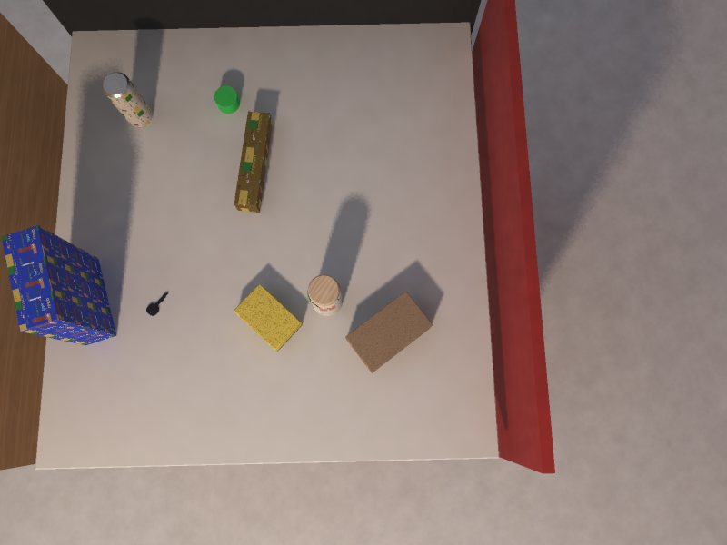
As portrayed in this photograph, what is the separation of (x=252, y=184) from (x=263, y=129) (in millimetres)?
118

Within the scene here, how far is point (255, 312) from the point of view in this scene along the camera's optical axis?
45.81 inches

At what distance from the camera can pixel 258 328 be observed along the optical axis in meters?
1.16

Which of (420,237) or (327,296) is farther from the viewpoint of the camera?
(420,237)

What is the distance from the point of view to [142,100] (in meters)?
1.22

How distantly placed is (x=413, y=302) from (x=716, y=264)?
149.1 cm

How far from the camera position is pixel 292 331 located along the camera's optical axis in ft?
3.80

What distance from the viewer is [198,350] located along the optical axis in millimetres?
1184

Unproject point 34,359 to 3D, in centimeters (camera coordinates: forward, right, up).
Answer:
(139.6, -74.3, -19.6)

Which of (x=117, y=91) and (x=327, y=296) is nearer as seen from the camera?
(x=327, y=296)

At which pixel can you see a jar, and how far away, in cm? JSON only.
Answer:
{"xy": [325, 295], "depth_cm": 108.1}

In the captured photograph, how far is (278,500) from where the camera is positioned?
1967 mm

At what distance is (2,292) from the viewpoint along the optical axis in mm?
1275

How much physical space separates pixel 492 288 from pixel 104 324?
775 millimetres

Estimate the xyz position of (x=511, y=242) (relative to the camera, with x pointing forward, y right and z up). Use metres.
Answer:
(1.136, 0.272, 0.056)

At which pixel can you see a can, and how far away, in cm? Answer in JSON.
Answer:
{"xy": [127, 99], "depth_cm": 117.3}

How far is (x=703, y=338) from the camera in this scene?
207.3cm

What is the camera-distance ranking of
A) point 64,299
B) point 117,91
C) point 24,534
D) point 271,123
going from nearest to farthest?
point 64,299
point 117,91
point 271,123
point 24,534

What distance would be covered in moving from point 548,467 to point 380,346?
35.1 cm
